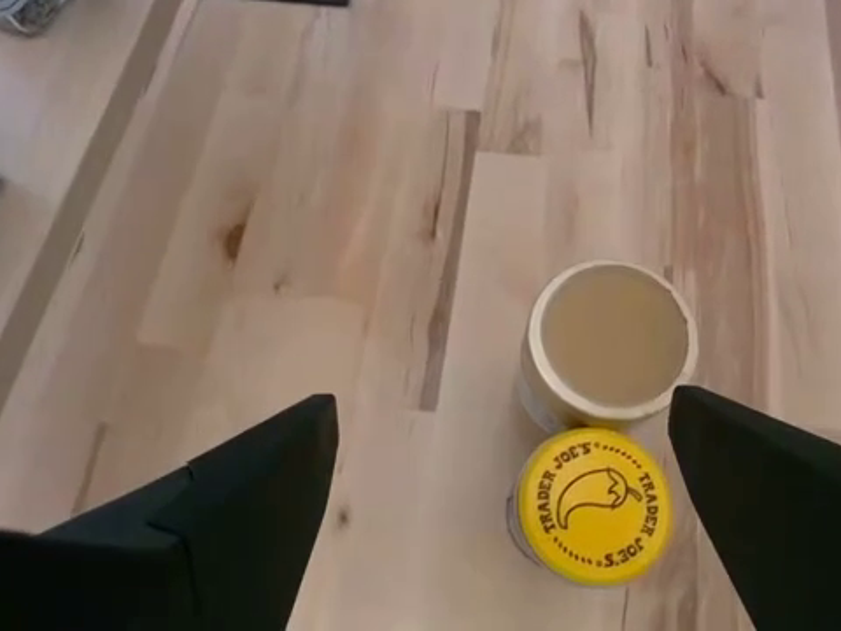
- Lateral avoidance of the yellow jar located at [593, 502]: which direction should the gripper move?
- Left
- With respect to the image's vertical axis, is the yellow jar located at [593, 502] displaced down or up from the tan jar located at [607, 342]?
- Down
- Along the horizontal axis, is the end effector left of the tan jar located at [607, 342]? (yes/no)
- Yes
